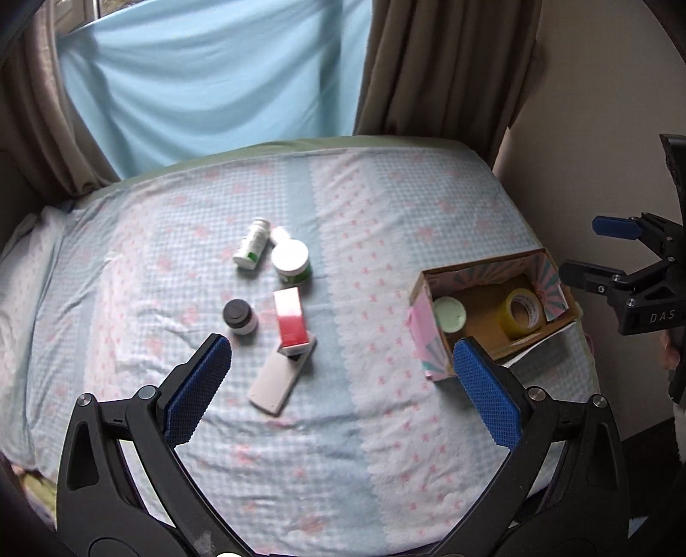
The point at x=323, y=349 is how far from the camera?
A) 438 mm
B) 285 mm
A

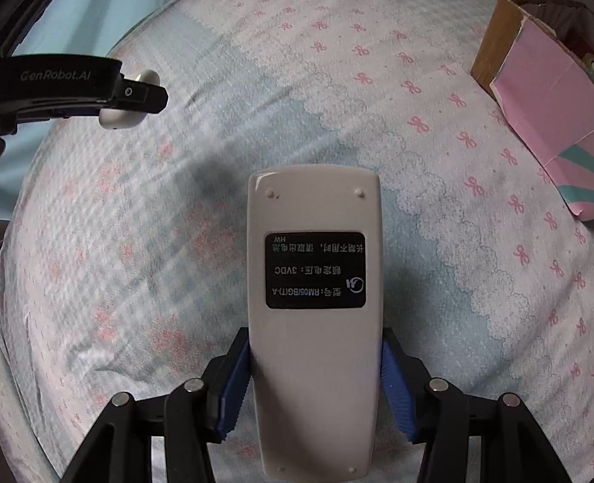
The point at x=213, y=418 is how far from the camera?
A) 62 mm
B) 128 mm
A

